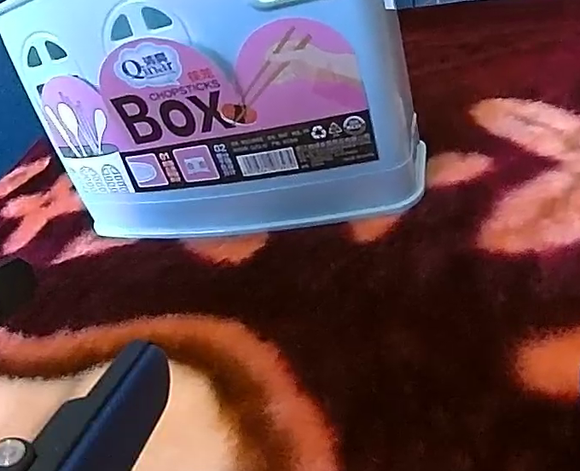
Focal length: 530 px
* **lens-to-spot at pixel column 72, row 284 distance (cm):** 25.0
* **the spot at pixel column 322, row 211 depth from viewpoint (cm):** 23.8
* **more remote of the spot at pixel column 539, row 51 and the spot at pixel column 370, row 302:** spot at pixel column 539, row 51
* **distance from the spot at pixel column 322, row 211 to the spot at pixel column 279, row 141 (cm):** 4.0
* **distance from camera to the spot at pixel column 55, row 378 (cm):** 19.8
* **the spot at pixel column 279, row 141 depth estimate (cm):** 21.8
